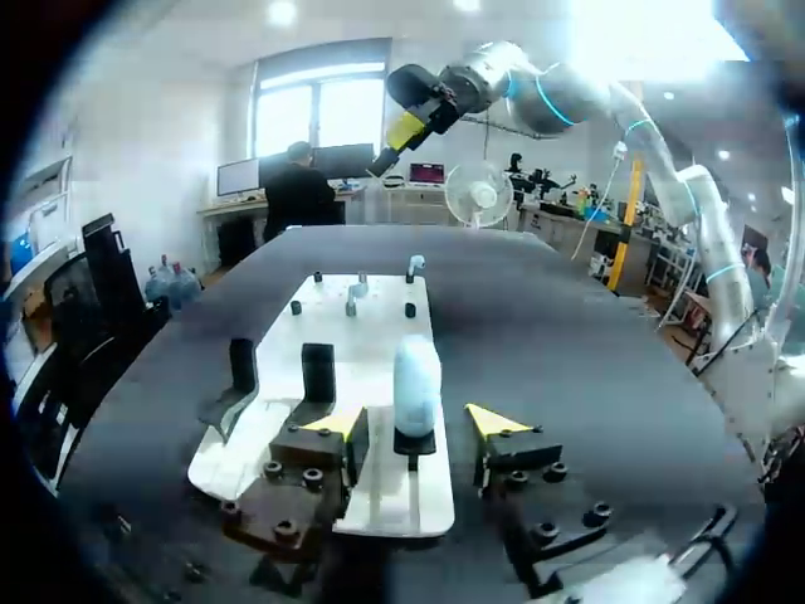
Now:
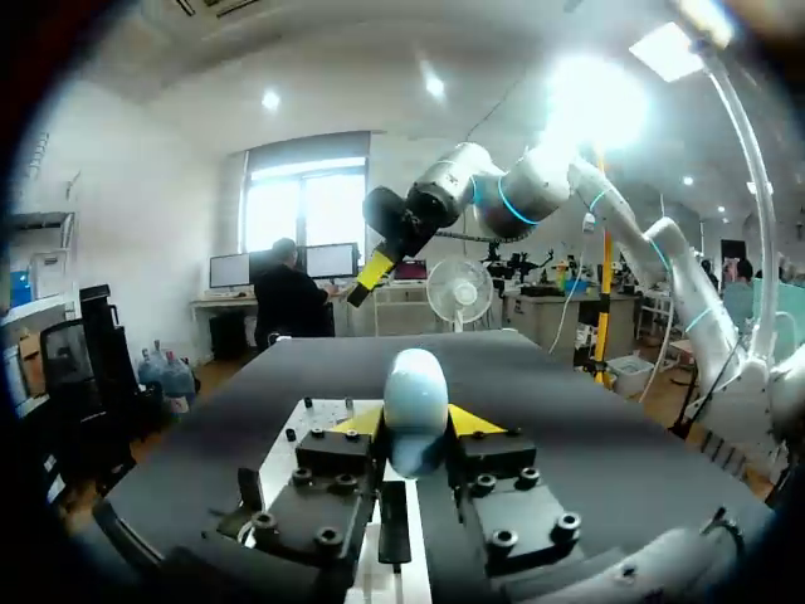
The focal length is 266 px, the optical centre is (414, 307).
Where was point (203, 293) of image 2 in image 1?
[210, 202]
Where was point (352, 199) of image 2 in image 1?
[370, 103]
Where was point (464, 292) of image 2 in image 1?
[484, 194]
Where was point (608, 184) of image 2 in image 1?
[646, 116]
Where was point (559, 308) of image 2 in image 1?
[577, 231]
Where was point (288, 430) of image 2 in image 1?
[293, 303]
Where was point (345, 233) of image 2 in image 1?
[361, 134]
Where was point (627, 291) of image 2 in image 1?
[645, 234]
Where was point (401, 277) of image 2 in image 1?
[418, 179]
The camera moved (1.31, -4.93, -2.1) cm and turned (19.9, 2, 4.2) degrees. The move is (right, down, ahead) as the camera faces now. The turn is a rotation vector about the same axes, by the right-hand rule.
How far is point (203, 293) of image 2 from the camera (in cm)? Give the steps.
Match in image 1: (210, 202)
Lens distortion: too large to triangulate
Depth by eye ≈ 226.6 cm
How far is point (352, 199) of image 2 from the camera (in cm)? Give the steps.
Match in image 1: (370, 103)
Lens distortion: too large to triangulate
Depth by eye ≈ 275.6 cm
